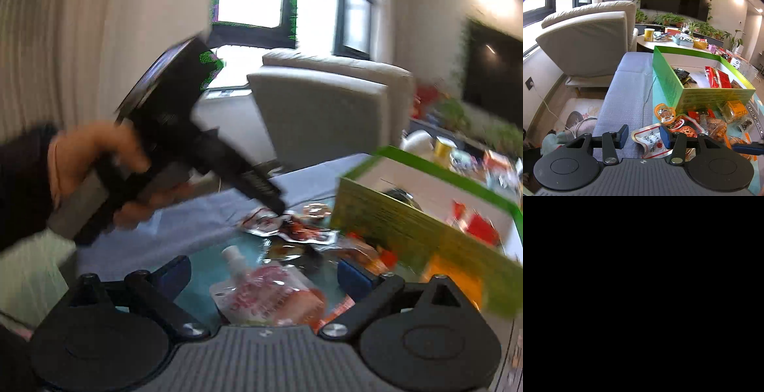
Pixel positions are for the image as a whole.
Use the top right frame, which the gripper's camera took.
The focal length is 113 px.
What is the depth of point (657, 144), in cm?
15.7
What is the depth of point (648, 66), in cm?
35.2
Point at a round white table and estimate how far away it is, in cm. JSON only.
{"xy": [673, 44], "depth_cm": 92.2}
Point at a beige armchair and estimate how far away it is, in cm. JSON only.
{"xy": [588, 45], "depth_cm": 50.7}
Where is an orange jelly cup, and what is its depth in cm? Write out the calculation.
Pixel: (664, 112)
Edges: (654, 109), (675, 119)
Size in the image = √((675 - 654)² + (119 - 109)²) = 23 px
Real size ≈ 4.3 cm
Distance = focal length · real size / size in the image = 113 · 4.3 / 23 = 21.1 cm
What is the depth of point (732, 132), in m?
0.18
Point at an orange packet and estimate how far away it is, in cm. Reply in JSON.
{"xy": [735, 108], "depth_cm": 18.7}
